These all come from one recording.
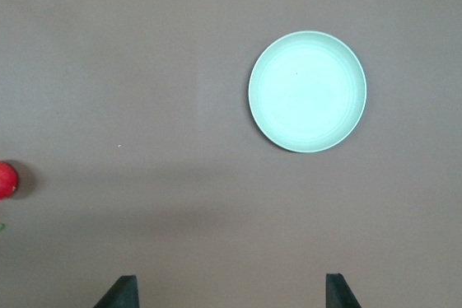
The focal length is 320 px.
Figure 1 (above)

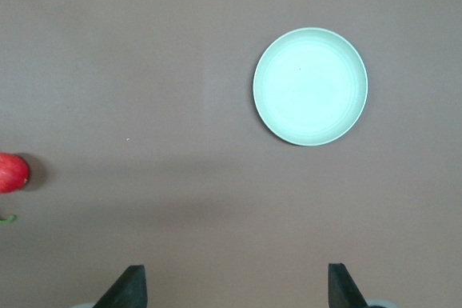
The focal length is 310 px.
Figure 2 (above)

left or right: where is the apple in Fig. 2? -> Left
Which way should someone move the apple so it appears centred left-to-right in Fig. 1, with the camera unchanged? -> Right
